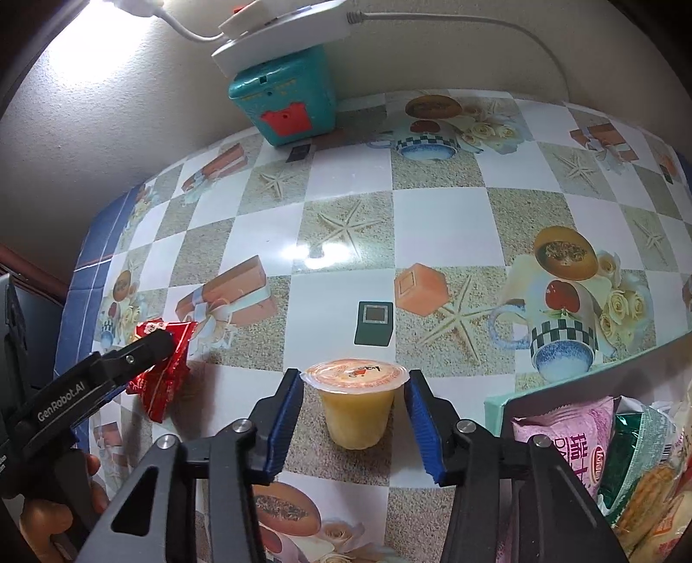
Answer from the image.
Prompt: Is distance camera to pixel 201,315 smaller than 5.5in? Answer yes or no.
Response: No.

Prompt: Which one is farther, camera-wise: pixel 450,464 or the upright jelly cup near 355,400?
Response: The upright jelly cup near 355,400.

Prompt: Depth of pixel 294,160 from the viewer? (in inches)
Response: 8.3in.

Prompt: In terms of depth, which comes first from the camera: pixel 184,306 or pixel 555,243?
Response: Pixel 555,243.

